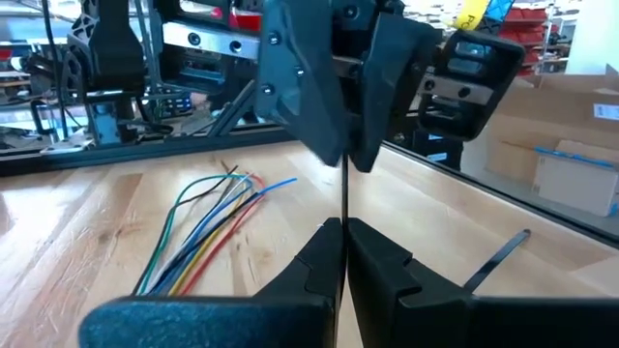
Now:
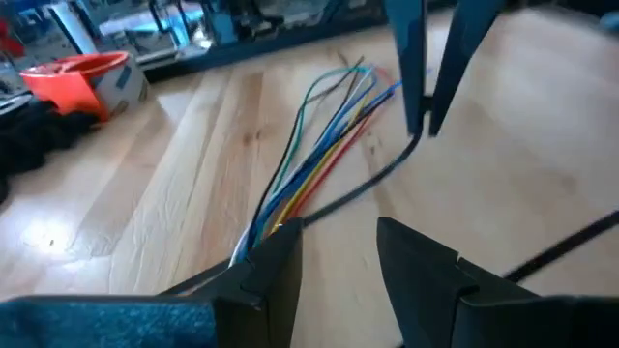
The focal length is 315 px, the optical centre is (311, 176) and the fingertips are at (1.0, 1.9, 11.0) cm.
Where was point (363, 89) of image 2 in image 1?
[237, 192]
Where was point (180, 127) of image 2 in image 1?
[21, 223]
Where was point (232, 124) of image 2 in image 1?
[91, 221]
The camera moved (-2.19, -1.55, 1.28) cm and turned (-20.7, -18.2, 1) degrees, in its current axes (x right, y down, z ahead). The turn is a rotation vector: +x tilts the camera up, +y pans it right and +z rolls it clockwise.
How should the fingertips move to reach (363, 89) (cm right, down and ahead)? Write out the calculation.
Same point in image 1: (237, 192)
Lens distortion: small
Corrected for the turn = (237, 192) rotated by (20.7, 18.2, -1) degrees = (338, 75)
Shift in x = 338 − 363 = -25 px
Pixels from centre = 338 − 311 = 27 px
Depth = (focal length × move right − pixels from centre × move ahead) ÷ shift = (315 × (-2.19) − 27 × 1.28) ÷ (-25) = (-689.85 − 34.56) ÷ (-25) = -724.41 ÷ (-25) = 29.0 cm
Right of the camera = (x − centre x) × depth ÷ focal length = (363 − 311) × 29.0 ÷ 315 = 4.8 cm
Down from the camera = (y − centre y) × depth ÷ focal length = (89 − 176) × 29.0 ÷ 315 = -8.0 cm
From the fingertips = (right, down, depth) − fingertips = (4.8, -8.0, 29.0) − (1.0, 1.9, 11.0) = (3.8, -9.9, 18.0) cm
Is that point where the fingertips would close? no
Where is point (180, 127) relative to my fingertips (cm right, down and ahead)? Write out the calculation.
Same point in image 1: (21, 223)
Lens distortion: small, but the shift is too small to rely on once the turn is undone
Estimated depth ≈ 32.2 cm
Right of the camera = (x − centre x) × depth ÷ focal length = (180 − 311) × 32.2 ÷ 315 = -13.4 cm
Down from the camera = (y − centre y) × depth ÷ focal length = (127 − 176) × 32.2 ÷ 315 = -5.0 cm
From the fingertips = (right, down, depth) − fingertips = (-13.4, -5.0, 32.2) − (1.0, 1.9, 11.0) = (-14.4, -6.9, 21.2) cm
Is that point where the fingertips would close? no
